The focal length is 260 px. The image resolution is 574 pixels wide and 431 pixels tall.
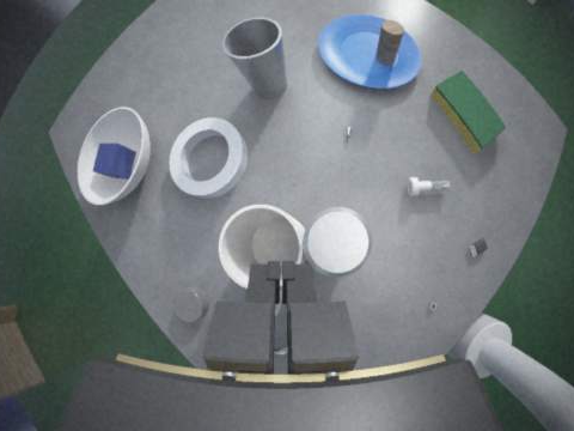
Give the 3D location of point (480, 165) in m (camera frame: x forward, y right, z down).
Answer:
(0.293, 0.282, -0.071)

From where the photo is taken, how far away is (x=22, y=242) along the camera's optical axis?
1444mm

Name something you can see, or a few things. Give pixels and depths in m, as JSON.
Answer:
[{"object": "can", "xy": [337, 242], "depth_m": 0.184}, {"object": "cup", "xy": [262, 65], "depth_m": 0.256}, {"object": "plug", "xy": [477, 248], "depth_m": 0.276}, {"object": "bowl", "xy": [109, 132], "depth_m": 0.356}, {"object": "bolt", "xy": [433, 186], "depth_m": 0.287}, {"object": "mug", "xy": [260, 242], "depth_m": 0.325}]

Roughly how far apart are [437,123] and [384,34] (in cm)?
14.5

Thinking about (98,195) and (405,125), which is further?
(98,195)

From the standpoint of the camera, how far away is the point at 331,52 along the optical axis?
330 mm

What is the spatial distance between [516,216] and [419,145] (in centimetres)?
19.3

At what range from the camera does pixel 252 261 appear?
0.307 m

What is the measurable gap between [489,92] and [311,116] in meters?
0.316

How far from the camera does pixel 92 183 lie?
34.6 centimetres

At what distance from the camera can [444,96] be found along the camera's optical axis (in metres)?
0.283

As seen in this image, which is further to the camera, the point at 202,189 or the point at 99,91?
the point at 99,91

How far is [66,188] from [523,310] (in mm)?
2989

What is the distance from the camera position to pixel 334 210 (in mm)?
188

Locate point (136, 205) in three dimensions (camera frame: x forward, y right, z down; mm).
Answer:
(365, -243, -17)

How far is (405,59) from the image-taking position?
0.314 meters

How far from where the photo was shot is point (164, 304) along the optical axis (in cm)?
34.1

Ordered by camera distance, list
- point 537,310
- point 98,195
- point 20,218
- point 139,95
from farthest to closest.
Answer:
point 20,218
point 537,310
point 139,95
point 98,195
